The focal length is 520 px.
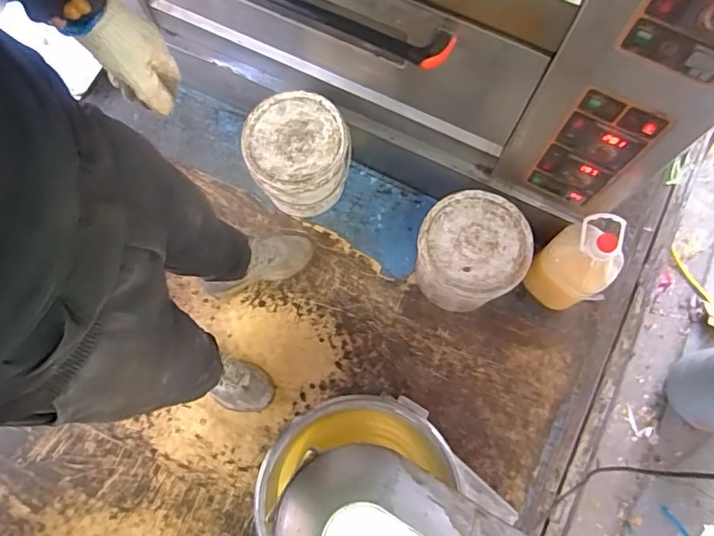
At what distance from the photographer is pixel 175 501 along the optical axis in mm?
1167

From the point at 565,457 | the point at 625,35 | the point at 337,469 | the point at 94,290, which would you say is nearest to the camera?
the point at 94,290

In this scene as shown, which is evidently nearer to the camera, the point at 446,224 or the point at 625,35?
the point at 625,35

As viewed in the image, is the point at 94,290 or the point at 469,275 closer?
the point at 94,290

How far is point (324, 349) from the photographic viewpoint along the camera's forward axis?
49.75 inches

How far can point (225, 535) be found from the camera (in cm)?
115.1

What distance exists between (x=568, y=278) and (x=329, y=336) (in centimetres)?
56.5

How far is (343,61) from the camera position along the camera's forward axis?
1.080 m

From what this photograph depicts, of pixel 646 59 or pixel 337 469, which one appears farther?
pixel 646 59

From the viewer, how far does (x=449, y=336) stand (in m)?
1.270

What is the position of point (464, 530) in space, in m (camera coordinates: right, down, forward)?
(0.115, 0.281, 0.553)

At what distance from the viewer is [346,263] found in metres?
1.321

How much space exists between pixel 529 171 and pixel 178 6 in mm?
871

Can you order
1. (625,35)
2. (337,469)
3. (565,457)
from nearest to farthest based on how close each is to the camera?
1. (337,469)
2. (625,35)
3. (565,457)

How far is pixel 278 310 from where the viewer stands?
1.291 meters

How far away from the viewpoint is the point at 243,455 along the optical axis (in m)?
1.195

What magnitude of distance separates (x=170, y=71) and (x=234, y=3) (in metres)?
0.570

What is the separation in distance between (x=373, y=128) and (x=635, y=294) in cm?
81.8

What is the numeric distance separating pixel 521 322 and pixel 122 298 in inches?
38.79

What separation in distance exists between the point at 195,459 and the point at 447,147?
3.041ft

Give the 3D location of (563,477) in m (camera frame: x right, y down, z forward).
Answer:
(0.494, 0.501, 1.235)

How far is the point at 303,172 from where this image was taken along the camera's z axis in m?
1.157

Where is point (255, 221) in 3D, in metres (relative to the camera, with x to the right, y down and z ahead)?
(-0.265, -0.121, 1.348)
